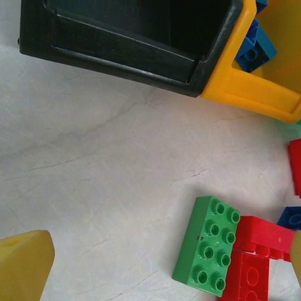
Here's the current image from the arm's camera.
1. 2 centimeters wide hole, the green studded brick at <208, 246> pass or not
No.
